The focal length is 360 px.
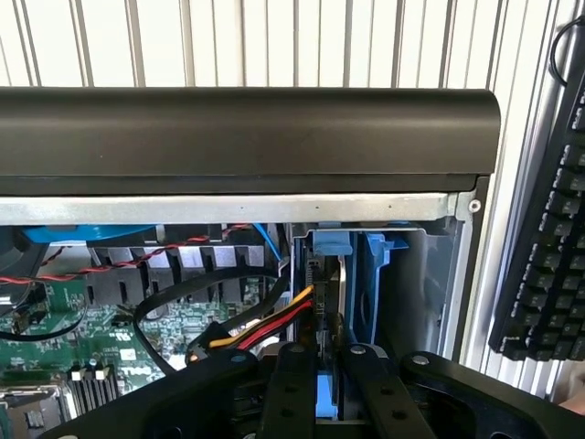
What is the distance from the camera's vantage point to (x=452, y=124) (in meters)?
0.130

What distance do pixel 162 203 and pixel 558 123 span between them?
32.0 centimetres

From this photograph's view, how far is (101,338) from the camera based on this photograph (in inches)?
12.73

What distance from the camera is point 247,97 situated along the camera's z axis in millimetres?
129

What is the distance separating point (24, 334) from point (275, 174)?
0.313m

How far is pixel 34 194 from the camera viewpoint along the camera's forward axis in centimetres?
13.2

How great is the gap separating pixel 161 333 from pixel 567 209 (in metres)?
0.361

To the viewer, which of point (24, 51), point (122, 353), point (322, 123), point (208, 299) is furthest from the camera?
point (122, 353)

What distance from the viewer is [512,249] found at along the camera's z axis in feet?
1.119

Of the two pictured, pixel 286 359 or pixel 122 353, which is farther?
pixel 122 353

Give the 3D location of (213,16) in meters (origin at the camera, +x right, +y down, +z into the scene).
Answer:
(-0.060, -0.158, 0.273)

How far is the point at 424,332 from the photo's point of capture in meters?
0.192

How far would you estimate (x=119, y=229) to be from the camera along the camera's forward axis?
5.66 inches

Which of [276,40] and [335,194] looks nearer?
[335,194]

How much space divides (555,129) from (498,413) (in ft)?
0.984

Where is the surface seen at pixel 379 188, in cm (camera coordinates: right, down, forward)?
(3.3, -1.3, 13.6)

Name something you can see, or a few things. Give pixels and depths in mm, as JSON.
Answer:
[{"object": "black keyboard", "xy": [548, 248], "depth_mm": 304}, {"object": "disk", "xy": [331, 293], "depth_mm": 170}]

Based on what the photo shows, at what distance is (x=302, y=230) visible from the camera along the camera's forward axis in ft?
0.520
